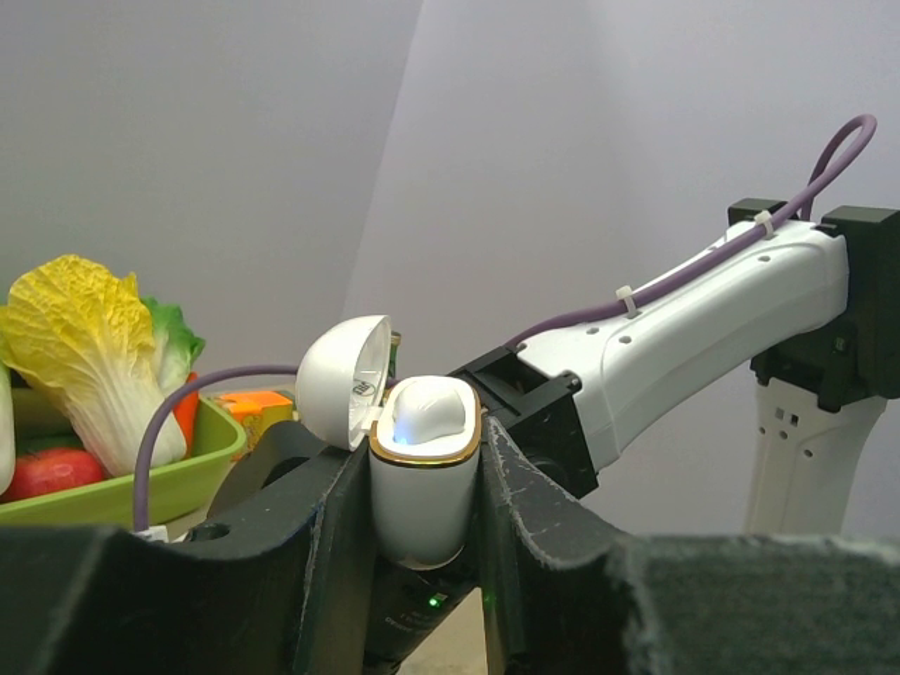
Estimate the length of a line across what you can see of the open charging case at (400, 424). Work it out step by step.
Real size ~ 4.9 cm
Edge pixels: (340, 325), (465, 532)
Size in the image = sqrt((465 - 340)**2 + (532 - 325)**2) = 242 px
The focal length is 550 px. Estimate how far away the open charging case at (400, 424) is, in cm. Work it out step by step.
Distance from the camera = focal length * real size / size in the image = 550 * 4.9 / 242 = 11.1 cm
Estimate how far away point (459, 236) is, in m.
0.921
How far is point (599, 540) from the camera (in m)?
0.069
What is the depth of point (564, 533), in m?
0.074
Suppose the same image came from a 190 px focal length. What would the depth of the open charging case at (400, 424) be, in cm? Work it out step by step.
Distance from the camera = focal length * real size / size in the image = 190 * 4.9 / 242 = 3.8 cm
